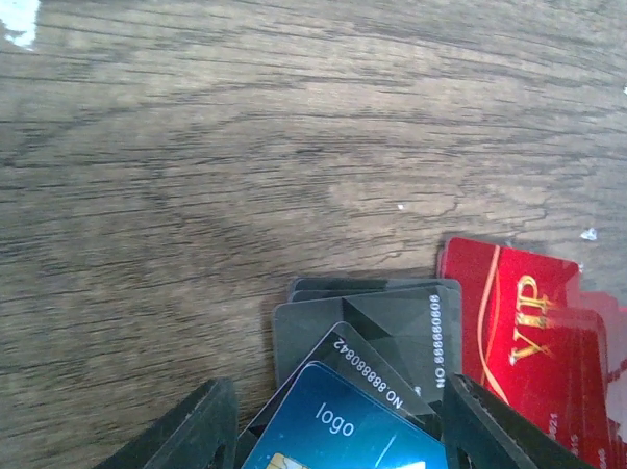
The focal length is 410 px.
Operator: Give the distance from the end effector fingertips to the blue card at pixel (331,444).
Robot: Looks like 15mm.
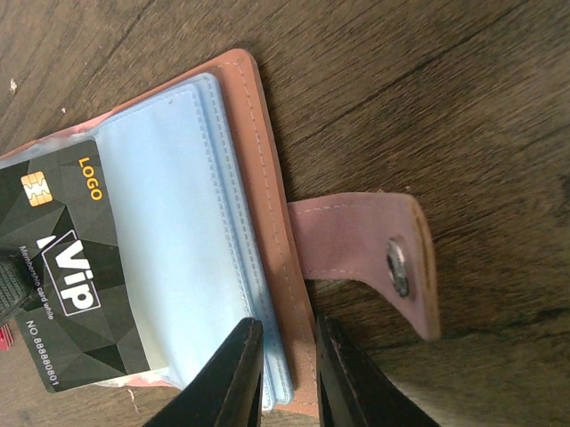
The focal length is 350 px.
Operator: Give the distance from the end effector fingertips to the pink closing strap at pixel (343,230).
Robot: Looks like 34mm.
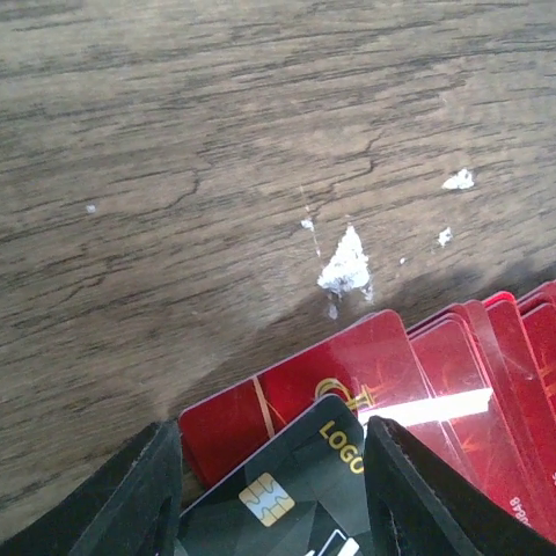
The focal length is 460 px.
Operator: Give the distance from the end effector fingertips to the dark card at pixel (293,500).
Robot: Looks like 15mm.
